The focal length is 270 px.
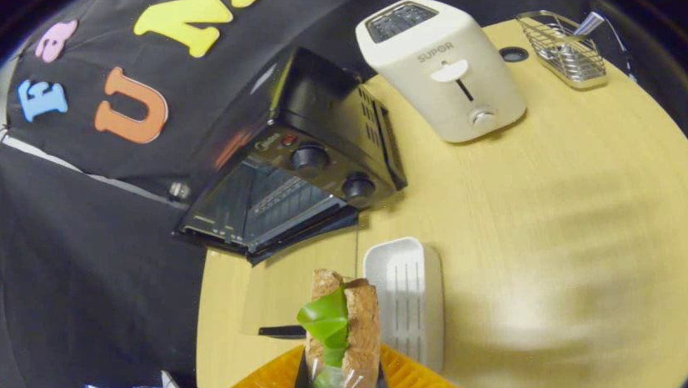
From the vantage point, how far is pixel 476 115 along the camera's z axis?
0.264 m

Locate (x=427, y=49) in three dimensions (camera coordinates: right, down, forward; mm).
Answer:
(78, -157, 208)

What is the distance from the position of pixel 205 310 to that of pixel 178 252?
1.664ft

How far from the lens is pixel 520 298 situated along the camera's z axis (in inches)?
7.43

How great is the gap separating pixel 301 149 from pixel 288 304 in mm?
311

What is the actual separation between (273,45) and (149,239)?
1.078m

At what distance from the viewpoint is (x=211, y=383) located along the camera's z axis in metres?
0.502

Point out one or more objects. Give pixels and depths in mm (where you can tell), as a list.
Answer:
- worktop (584, 210)
- sandwich (342, 336): 97 mm

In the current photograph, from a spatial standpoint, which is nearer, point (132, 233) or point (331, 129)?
point (331, 129)

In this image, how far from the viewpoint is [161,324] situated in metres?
0.860

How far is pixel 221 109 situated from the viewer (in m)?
0.690

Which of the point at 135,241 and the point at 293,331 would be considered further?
the point at 135,241

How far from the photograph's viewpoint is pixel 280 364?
9.9 centimetres

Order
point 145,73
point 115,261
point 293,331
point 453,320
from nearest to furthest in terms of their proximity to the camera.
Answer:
point 453,320
point 293,331
point 145,73
point 115,261

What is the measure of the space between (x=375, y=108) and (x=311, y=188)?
0.182 metres

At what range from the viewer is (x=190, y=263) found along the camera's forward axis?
1.089 m

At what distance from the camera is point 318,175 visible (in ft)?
0.920

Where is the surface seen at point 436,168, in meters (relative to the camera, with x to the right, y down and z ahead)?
(0.119, -0.041, 0.331)
